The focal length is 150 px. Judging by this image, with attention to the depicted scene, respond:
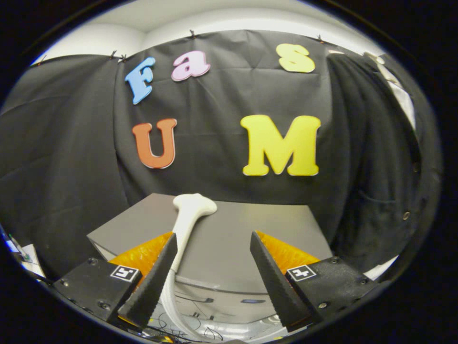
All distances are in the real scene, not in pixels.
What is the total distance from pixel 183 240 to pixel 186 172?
551 millimetres

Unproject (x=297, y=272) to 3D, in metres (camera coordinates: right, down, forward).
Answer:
(0.044, 0.069, 0.067)

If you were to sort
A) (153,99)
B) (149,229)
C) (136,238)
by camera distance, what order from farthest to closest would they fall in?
(153,99)
(149,229)
(136,238)

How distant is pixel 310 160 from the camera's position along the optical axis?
2.122 feet

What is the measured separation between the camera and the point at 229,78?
0.584 metres

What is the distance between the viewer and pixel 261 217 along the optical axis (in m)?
0.363

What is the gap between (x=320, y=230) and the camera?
0.923ft

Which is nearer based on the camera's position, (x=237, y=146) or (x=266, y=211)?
(x=266, y=211)

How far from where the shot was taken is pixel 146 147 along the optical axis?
29.03 inches

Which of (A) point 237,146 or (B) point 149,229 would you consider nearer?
(B) point 149,229

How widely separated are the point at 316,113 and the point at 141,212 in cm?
81.8

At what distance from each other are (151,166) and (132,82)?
0.634 meters

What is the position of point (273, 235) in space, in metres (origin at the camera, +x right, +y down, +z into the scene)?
(0.097, 0.150, 0.287)

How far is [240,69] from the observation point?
1.842 feet

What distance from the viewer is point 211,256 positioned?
0.229m

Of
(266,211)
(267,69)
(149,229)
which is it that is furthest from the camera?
(267,69)

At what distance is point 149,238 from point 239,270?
0.624 ft

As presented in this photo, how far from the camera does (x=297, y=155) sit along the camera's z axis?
2.139 ft

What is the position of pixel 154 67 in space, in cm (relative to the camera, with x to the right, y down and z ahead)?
(-40.8, -69.2, 59.7)

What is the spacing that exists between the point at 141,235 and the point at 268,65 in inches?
34.43

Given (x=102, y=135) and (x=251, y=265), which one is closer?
(x=251, y=265)

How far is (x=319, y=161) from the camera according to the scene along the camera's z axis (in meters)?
0.641

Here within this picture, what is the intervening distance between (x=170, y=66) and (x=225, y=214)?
2.843ft
